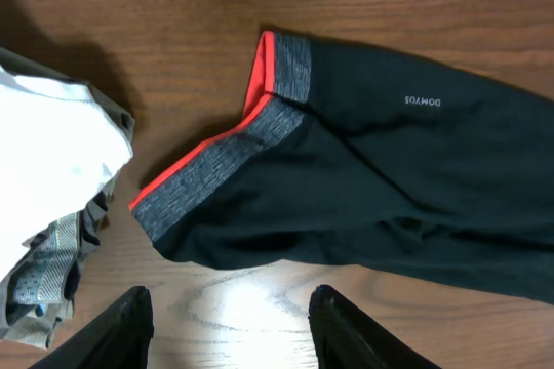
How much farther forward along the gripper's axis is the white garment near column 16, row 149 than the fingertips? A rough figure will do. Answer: Around 16 centimeters
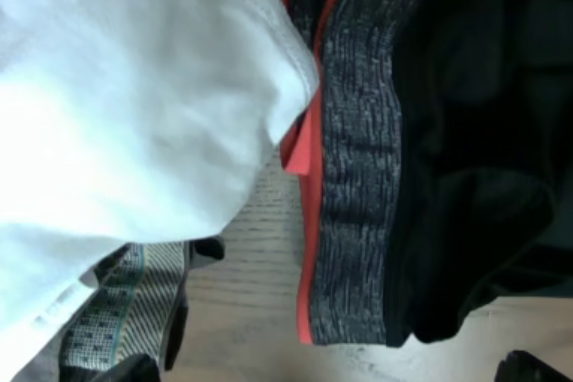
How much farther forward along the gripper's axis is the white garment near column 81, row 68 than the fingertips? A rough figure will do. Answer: Around 6 centimeters
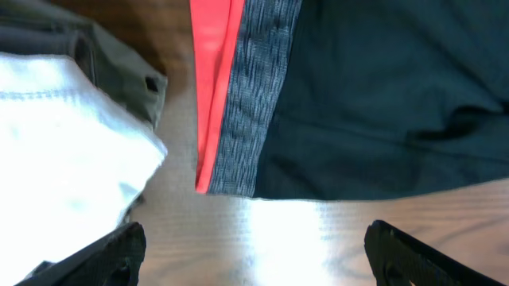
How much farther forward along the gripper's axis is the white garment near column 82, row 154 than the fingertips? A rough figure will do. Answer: Around 3 centimeters
